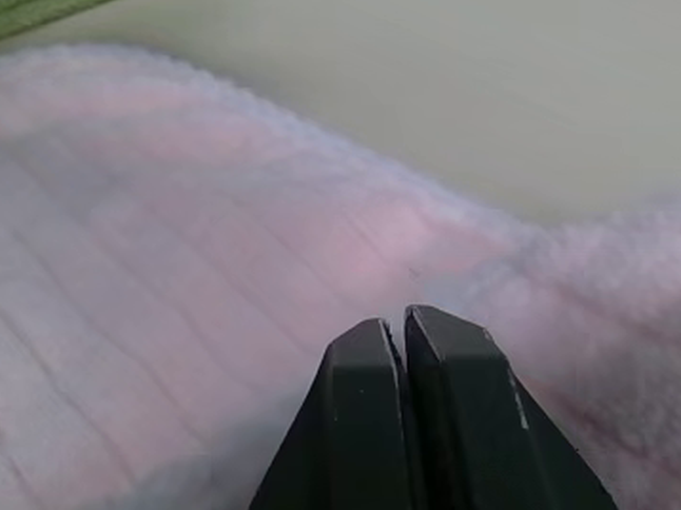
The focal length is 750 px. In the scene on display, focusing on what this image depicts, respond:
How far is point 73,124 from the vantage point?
21.3cm

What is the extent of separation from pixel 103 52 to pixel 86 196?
87 millimetres

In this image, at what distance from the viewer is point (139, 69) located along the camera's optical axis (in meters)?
0.23

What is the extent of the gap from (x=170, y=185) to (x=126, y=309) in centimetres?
4.3

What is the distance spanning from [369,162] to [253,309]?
0.06 m

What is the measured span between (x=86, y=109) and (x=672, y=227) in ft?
0.56

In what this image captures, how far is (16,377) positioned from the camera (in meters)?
0.13

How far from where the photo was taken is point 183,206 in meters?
0.17

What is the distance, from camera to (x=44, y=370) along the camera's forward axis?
0.13m

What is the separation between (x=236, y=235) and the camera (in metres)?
0.15

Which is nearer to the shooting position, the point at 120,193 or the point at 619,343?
the point at 619,343

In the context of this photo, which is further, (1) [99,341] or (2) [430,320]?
(1) [99,341]

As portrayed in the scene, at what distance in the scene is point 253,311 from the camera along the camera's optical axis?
136 mm

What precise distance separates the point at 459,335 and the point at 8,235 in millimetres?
125

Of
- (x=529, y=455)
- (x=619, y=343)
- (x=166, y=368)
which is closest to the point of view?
(x=529, y=455)

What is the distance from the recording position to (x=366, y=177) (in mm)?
172

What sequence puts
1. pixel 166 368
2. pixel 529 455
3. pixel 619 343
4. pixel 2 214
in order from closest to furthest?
1. pixel 529 455
2. pixel 619 343
3. pixel 166 368
4. pixel 2 214

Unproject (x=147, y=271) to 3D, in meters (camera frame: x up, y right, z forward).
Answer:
(-0.003, -0.039, 0.150)

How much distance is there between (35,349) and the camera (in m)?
0.13

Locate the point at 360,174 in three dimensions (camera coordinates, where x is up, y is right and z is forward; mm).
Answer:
(18, 4, 175)

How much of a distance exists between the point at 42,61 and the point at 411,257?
0.16 metres

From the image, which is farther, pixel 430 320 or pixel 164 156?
pixel 164 156

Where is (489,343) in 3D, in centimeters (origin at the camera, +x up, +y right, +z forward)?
(-0.9, 1.5, 7.6)
